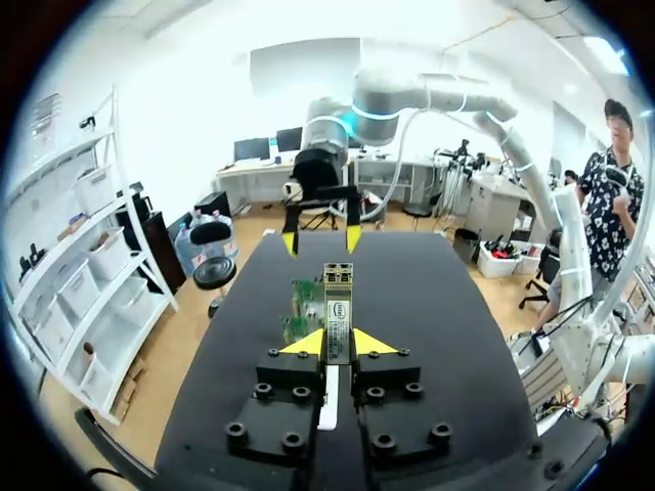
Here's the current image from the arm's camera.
The scene depth at the point at <339, 305> is 10.4 cm.
The range from the camera to the point at <261, 201> is 331.3 cm.
The z-distance from the camera to the point at <243, 190> is 320.6 cm.
When the point at <291, 99> and the point at <388, 307> are compared by camera distance, the farther is the point at <291, 99>.
